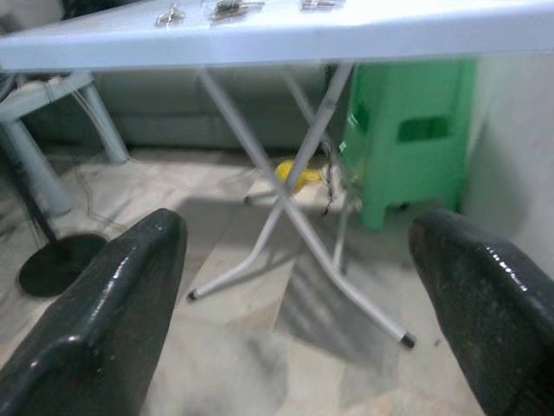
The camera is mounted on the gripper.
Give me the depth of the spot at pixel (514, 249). Approximately 7.1 centimeters.
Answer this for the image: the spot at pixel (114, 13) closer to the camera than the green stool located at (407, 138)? Yep.
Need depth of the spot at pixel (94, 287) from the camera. Approximately 6.3 centimeters.
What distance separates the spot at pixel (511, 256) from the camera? Approximately 6.9 centimeters.
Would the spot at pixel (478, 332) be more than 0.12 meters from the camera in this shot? Nope.
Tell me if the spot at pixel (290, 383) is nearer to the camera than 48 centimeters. Nope.
